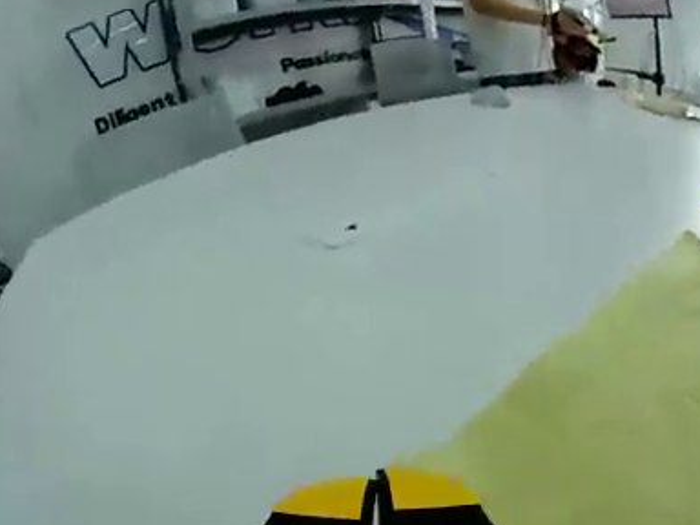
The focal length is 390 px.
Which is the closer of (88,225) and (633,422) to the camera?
(633,422)

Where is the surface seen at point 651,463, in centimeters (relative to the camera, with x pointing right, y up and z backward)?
(13.9, -8.8, -11.8)

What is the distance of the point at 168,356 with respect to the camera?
0.255 m

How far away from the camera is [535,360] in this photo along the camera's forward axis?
0.626 ft

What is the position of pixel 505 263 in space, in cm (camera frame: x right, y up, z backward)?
(12.2, 0.1, -28.7)

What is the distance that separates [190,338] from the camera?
0.270 metres

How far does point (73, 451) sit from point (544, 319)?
0.324m

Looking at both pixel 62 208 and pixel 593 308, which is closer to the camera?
pixel 593 308

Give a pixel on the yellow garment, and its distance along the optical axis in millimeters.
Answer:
[666, 447], 122 millimeters

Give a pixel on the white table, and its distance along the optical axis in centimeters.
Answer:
(219, 356), 24.8 centimeters

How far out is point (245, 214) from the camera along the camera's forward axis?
1.524ft

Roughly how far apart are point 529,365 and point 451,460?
7.1 cm

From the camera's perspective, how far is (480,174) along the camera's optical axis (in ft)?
1.521

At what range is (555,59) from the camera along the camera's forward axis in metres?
1.352

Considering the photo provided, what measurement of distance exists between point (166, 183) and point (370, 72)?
2.503 metres

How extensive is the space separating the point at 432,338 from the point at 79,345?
0.305 meters

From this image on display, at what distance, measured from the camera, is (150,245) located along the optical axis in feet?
1.467

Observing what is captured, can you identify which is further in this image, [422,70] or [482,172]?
[422,70]

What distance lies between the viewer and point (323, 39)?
2479 mm
